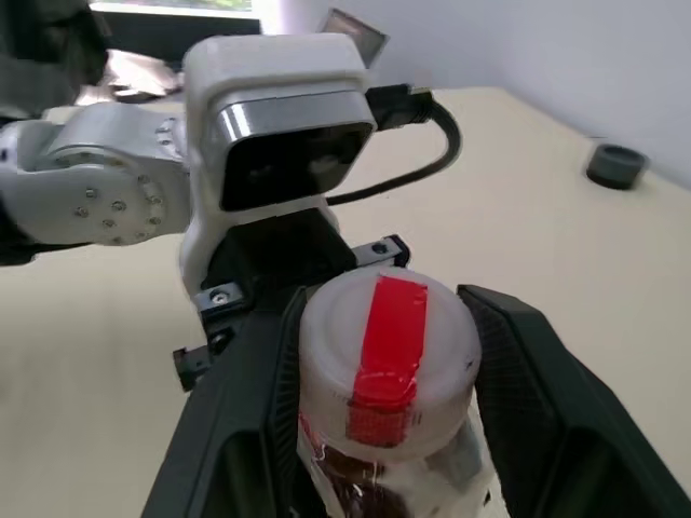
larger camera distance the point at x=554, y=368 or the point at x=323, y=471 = the point at x=323, y=471
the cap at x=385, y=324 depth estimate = 8.4cm
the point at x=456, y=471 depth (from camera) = 9.8cm
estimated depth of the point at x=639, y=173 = 52.6cm
